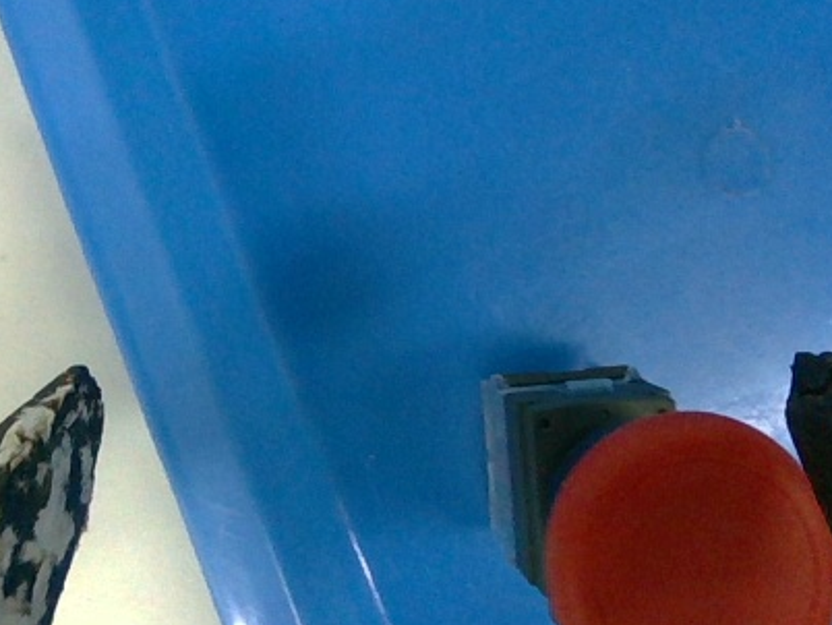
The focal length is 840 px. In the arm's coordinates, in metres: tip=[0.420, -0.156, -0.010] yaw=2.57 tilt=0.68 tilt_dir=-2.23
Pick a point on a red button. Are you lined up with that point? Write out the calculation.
Red button: pixel (694, 541)
Going straight down, the gripper lands at: (401, 368)
Error right in the picture: about 0.028 m
Error up in the picture: about -0.018 m
Picture right, in the arm's axes = (cos(yaw), sin(yaw)) = (cos(2.57), sin(2.57)) = (-0.841, 0.541)
Picture up, in the arm's axes = (-sin(yaw), cos(yaw)) = (-0.541, -0.841)
Move = error right * picture right + error up * picture up = 0.028 * (-0.841, 0.541) + (-0.018) * (-0.541, -0.841) = (-0.014, 0.030) m
Goal = tip + move = (0.420, -0.156) + (-0.014, 0.030) = (0.406, -0.126) m
Distance to move = sqrt((-0.014)^2 + 0.030^2) = 0.033 m
Lined up (within 0.02 m)? 0.033 >= 0.02, so no
